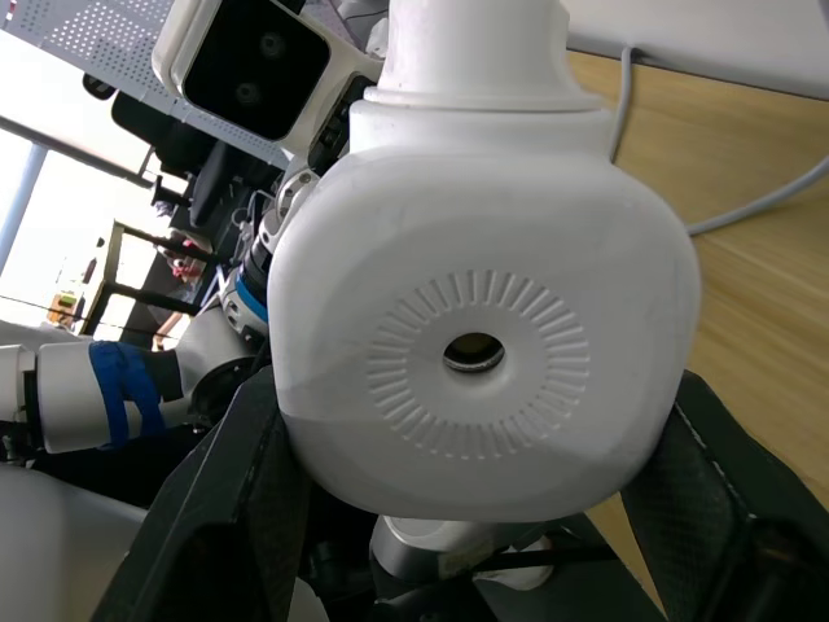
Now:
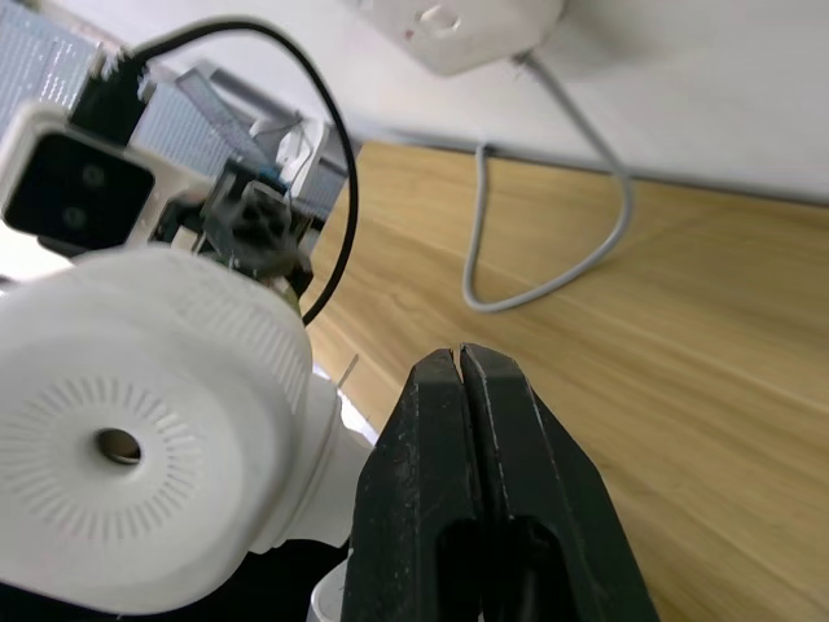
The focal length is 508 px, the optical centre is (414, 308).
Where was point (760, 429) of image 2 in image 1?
out of view
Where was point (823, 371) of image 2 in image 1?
out of view
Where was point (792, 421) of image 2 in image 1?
out of view
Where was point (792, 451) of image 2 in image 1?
out of view
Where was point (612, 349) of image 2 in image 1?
[776, 309]
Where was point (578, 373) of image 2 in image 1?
[726, 331]
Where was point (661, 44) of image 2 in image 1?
out of view
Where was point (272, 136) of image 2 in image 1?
[362, 21]
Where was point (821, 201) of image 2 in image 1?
out of view
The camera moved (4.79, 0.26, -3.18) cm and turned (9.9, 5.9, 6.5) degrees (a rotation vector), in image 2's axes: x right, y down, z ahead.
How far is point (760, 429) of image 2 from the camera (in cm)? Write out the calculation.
In image 1: out of view, so can't triangulate
Depth by eye ~ 25.9 cm
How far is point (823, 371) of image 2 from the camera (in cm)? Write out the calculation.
In image 1: out of view, so can't triangulate
Depth by eye ~ 24.8 cm
